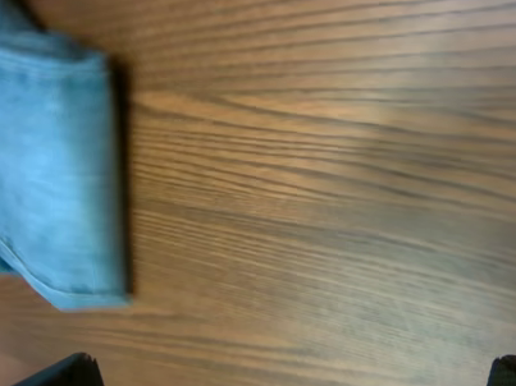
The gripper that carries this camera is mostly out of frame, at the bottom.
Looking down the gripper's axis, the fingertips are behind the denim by 0.207 m.
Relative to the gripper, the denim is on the left.
